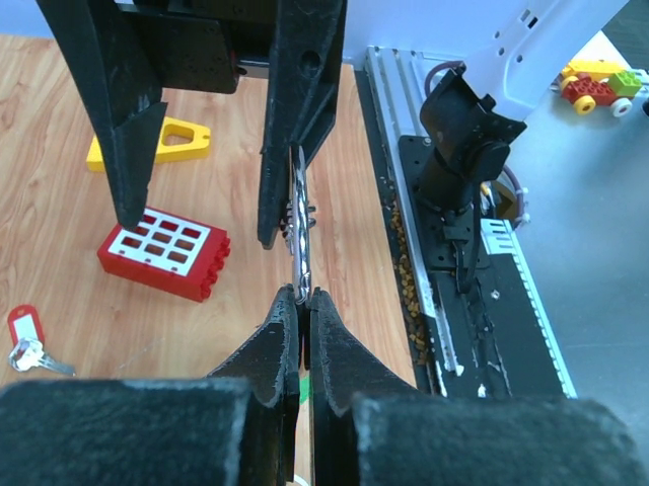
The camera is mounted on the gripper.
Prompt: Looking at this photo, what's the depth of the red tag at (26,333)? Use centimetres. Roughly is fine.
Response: It's 35 centimetres away.

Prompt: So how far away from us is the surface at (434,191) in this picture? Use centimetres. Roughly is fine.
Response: Maybe 48 centimetres.

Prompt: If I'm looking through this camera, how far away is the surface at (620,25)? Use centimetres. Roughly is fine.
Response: Maybe 285 centimetres.

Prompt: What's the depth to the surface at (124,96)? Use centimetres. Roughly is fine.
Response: The depth is 18 centimetres.

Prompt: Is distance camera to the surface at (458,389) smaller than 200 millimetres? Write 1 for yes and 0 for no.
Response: 0

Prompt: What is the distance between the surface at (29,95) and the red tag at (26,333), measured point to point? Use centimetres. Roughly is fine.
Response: I get 32 centimetres.

